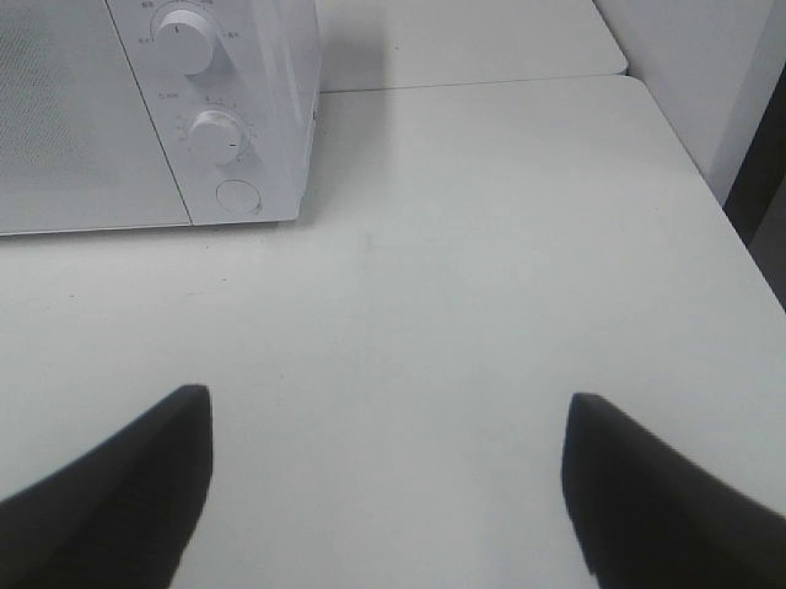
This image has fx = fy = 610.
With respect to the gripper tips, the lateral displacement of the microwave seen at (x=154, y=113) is 16.6 centimetres left.
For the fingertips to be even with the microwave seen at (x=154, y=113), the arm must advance 35.9 centimetres.
